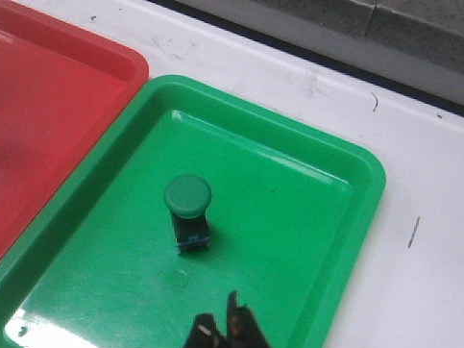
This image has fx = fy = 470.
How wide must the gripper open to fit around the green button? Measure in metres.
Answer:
0.036
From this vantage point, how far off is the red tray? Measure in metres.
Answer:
0.518
